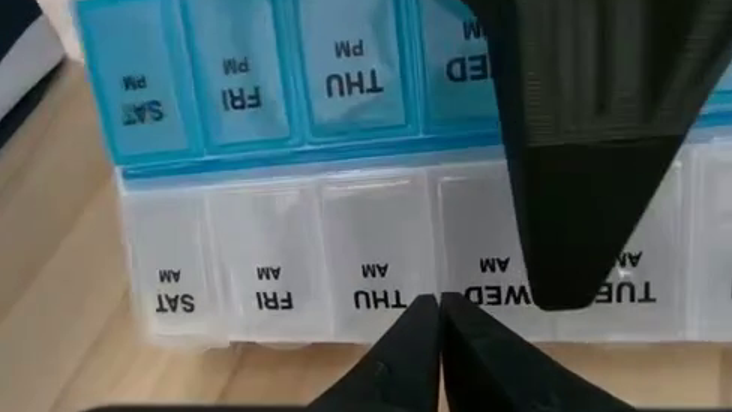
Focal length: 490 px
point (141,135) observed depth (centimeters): 12
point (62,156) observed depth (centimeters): 22
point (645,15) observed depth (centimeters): 6
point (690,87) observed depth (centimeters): 7
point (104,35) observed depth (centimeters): 11
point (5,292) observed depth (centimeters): 19
